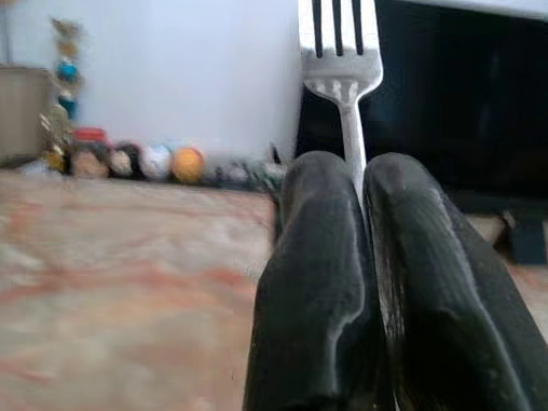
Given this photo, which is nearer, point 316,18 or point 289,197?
point 289,197

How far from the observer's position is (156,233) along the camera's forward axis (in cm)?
61.8

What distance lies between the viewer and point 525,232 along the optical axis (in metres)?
0.61

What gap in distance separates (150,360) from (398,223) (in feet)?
1.12

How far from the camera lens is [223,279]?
50.8 centimetres

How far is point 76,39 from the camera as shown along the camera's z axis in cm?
136.0

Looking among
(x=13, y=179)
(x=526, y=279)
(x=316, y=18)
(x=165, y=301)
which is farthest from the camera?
(x=13, y=179)

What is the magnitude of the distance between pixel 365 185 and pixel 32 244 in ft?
1.81

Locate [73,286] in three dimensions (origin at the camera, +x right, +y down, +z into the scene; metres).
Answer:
(-0.208, 0.084, 0.464)

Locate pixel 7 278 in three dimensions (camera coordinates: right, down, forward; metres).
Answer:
(-0.277, 0.076, 0.466)

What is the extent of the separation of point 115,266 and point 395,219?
1.608 ft

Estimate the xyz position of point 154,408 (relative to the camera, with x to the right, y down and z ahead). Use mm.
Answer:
(-84, 144, 317)

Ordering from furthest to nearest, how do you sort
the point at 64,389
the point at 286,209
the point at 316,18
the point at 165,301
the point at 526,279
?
the point at 526,279 → the point at 165,301 → the point at 64,389 → the point at 316,18 → the point at 286,209

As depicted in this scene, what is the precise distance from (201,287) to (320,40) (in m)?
0.40

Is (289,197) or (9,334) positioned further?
(9,334)

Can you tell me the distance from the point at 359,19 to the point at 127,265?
1.488 feet

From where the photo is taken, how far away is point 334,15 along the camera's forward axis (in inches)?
4.87

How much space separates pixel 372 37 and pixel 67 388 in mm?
329

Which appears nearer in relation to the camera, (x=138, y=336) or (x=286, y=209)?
(x=286, y=209)

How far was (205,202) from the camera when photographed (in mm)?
779

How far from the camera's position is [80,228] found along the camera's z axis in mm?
608

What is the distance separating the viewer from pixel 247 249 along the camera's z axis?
597 mm

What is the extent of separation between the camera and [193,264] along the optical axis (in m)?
0.54
